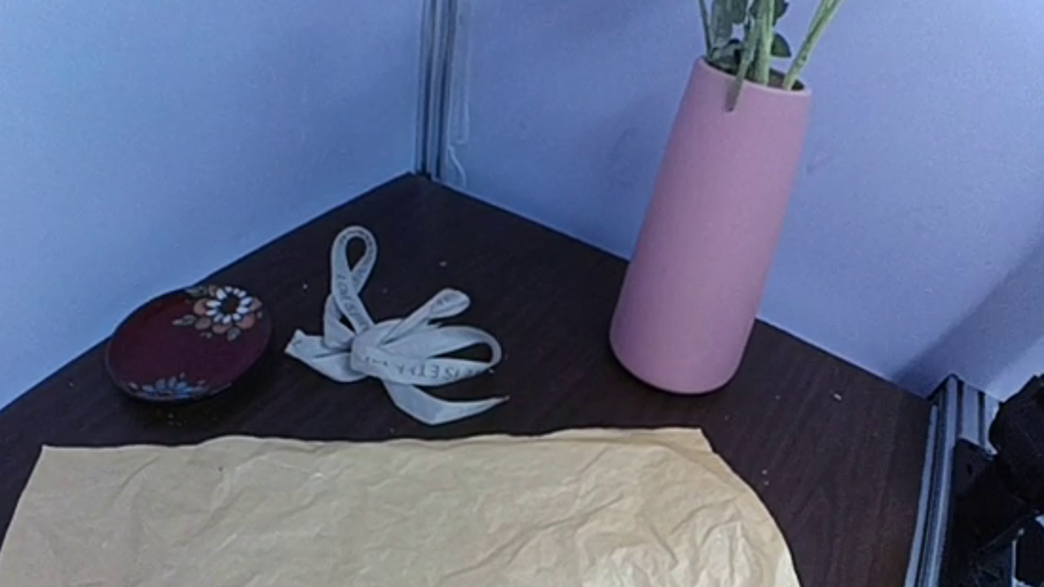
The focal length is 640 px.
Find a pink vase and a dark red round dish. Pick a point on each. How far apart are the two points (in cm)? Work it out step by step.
Pink vase: pixel (710, 230), depth ~ 45.4 cm
Dark red round dish: pixel (196, 339), depth ~ 51.1 cm
Gap in the image plane ~ 44.4 cm
Depth gap = 51.1 - 45.4 = 5.7 cm
Total distance = sqrt(gap in the image plane**2 + depth gap**2) = sqrt(44.4**2 + 5.7**2) = 44.8 cm
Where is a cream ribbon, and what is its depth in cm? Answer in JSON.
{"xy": [399, 350], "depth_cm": 52.4}
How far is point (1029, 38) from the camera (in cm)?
43.4
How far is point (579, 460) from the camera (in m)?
0.465
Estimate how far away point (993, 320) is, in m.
0.587
